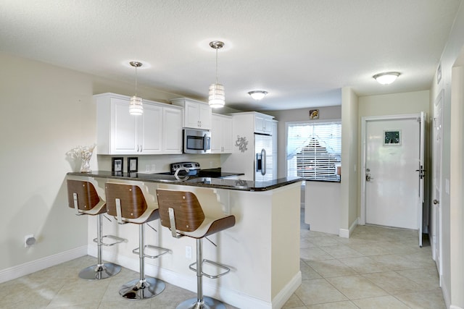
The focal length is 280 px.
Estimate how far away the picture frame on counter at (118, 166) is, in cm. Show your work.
Endpoints: (117, 157), (117, 172)
True span ~ 22.2 cm
Span in the image = 172 - 157 = 15 px
Distance = focal length * true span / span in the image = 280 * 22.2 / 15 = 414.4 cm
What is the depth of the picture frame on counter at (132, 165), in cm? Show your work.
Endpoints: (132, 157), (132, 172)
True span ~ 23.5 cm
Span in the image = 172 - 157 = 15 px
Distance = focal length * true span / span in the image = 280 * 23.5 / 15 = 438.7 cm
